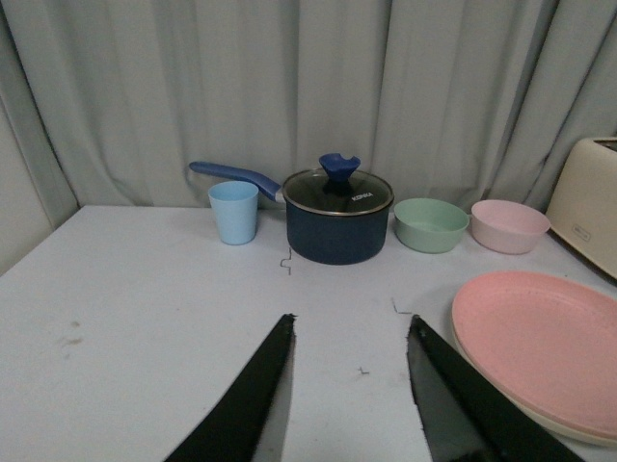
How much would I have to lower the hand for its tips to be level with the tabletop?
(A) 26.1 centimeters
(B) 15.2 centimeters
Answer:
(A)
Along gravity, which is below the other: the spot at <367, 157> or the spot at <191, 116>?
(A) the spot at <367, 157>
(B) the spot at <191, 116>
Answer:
(A)
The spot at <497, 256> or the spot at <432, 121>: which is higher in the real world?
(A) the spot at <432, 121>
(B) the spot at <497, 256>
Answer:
(A)
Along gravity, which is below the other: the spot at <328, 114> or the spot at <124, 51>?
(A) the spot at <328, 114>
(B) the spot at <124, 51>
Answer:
(A)
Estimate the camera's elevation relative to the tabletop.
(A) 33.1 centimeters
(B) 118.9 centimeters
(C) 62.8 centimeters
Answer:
(A)
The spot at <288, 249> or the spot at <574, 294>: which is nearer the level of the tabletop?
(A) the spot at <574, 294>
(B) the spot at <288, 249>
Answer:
(B)
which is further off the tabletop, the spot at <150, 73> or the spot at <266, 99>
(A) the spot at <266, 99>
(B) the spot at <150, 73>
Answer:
(B)
